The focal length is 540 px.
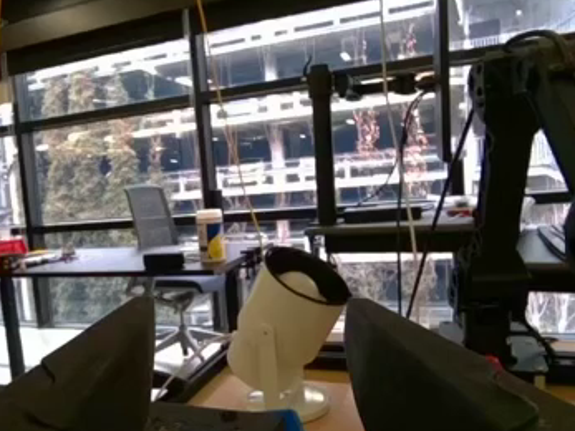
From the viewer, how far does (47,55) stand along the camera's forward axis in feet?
11.15

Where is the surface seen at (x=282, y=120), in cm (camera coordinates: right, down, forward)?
(-4.1, -54.9, 315.5)

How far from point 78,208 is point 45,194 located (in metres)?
0.29

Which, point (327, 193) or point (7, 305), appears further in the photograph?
point (7, 305)

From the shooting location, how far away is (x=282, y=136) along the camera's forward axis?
3168 mm

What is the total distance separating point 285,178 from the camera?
318.8 centimetres

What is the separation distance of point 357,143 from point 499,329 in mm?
2356

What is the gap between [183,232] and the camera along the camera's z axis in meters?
3.35

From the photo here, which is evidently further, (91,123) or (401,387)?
(91,123)

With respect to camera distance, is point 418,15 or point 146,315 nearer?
point 146,315

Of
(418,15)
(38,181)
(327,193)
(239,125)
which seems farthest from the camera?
(38,181)

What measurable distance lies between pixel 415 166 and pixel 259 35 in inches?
44.95

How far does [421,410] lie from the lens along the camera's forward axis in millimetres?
79

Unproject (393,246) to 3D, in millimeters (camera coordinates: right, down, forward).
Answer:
(227, 68, 1233)

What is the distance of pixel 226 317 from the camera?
244.4 cm

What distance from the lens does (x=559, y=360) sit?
735mm

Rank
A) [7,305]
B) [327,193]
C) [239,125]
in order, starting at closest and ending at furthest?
[327,193], [7,305], [239,125]

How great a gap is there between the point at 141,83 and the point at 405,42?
5.110ft

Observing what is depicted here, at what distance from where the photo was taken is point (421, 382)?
7.9cm

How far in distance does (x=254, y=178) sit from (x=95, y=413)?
3186 mm

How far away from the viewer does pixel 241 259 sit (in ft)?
7.22

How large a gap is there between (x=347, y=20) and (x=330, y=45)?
15.0 centimetres

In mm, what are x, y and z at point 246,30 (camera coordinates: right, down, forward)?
(-247, -1063, 3114)
